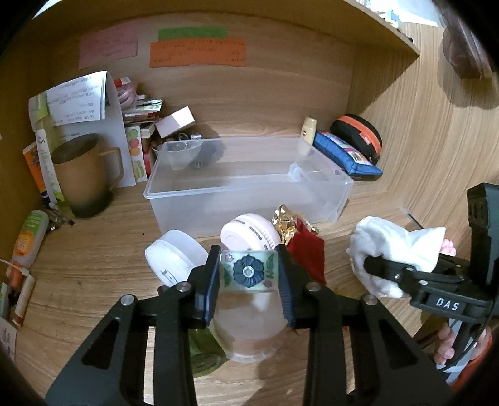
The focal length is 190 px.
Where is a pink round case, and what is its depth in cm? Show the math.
Pixel: (250, 232)
Edges: (220, 232), (276, 232)
Size in the image = 276 − 220 = 56 px
Physical size ≈ 5.4 cm
Depth = focal length × physical size ÷ size in the image = 190 × 5.4 ÷ 56 = 18.3 cm
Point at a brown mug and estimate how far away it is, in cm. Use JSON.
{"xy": [85, 174], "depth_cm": 19.9}
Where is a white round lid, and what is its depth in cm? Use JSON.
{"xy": [172, 254], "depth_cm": 13.9}
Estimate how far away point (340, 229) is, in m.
0.27
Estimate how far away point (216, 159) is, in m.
0.33
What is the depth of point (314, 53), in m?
0.36
